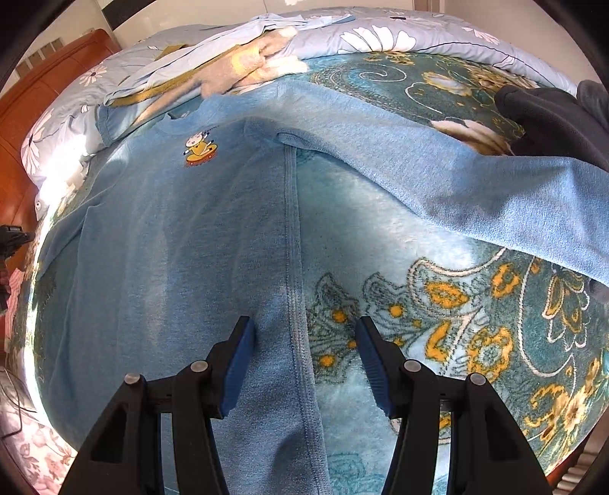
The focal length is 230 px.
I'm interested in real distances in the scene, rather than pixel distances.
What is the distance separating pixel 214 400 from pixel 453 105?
348 millimetres

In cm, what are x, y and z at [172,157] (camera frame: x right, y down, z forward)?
(-16.4, -13.0, 23.7)

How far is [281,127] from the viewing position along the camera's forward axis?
0.173 meters

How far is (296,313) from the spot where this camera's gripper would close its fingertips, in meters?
0.009

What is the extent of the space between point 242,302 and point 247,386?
5.2 cm

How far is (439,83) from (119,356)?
1.642 ft

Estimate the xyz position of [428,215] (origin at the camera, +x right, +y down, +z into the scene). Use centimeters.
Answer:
(8.4, -3.1, 14.0)

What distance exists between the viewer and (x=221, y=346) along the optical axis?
92 mm

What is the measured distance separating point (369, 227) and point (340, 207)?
1.04 inches

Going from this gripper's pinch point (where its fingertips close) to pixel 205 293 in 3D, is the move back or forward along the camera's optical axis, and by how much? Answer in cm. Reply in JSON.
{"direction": "forward", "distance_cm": 2.0}

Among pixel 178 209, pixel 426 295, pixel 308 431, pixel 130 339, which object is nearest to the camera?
pixel 308 431

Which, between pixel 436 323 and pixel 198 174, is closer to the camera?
pixel 436 323

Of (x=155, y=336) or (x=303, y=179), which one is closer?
(x=155, y=336)

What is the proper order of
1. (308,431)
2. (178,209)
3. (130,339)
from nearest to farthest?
1. (308,431)
2. (130,339)
3. (178,209)

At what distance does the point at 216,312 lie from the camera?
14.2 cm

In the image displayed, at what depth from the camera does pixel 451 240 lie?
133 mm

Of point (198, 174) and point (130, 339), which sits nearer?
point (130, 339)

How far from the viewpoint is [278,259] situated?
0.149 metres

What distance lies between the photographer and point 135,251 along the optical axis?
187 millimetres

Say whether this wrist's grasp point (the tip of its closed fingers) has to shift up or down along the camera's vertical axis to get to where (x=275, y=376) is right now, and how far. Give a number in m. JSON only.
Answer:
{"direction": "down", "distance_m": 0.027}

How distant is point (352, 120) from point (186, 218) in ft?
0.602

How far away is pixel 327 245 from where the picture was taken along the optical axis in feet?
0.493

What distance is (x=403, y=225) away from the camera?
0.475 feet

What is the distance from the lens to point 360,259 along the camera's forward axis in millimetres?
142

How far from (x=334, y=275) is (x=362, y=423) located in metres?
0.090

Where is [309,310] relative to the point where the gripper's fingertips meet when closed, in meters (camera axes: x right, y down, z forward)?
(0.002, -0.008, 0.006)

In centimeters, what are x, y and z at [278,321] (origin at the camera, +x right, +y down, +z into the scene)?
(-1.5, 3.4, 13.1)
